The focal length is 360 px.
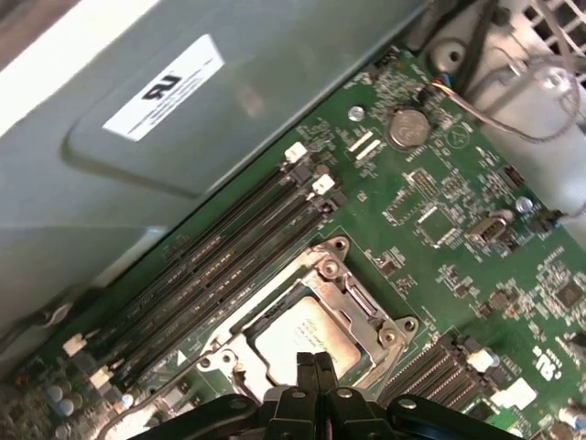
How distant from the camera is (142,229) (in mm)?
171

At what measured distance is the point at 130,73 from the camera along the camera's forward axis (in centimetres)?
6.9

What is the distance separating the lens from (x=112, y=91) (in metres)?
0.07

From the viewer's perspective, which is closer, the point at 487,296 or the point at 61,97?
the point at 61,97

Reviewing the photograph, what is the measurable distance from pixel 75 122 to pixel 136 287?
13.8 cm

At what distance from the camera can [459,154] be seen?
191mm

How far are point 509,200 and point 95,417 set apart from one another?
0.816 feet

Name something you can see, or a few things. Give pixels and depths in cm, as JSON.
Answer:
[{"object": "green board", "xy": [403, 230], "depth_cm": 19.1}, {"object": "coin battery", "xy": [409, 126], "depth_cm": 18.5}]

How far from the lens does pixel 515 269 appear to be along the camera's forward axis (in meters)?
0.19

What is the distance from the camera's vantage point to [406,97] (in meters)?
0.19

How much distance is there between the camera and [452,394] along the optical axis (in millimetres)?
184

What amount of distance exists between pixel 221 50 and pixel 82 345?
0.16 meters

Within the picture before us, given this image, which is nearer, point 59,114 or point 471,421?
point 59,114

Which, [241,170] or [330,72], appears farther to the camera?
[241,170]

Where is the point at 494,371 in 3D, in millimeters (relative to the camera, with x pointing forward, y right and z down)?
(171, 96, 70)

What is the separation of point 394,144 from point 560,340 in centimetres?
13.6

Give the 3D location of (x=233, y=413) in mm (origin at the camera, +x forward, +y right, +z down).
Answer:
(98, -17, 52)

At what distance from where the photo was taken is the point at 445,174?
19.1cm
